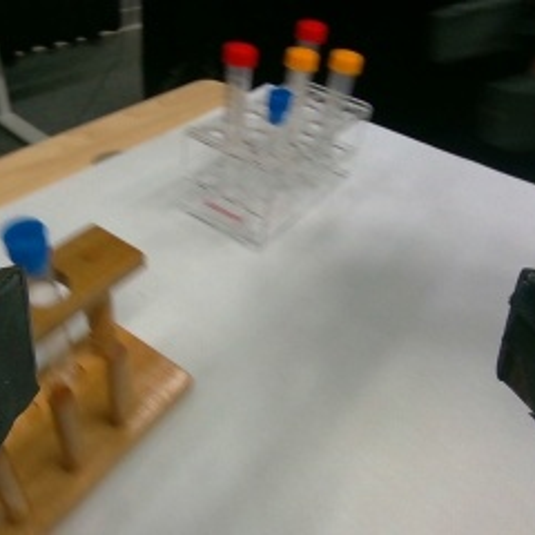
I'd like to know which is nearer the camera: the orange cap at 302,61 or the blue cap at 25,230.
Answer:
The blue cap.
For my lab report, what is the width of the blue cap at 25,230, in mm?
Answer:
My estimate is 14 millimetres.
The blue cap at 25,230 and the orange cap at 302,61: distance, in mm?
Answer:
Somewhere around 262 millimetres.
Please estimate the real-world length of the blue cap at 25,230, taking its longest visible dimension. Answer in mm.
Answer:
Somewhere around 22 millimetres.
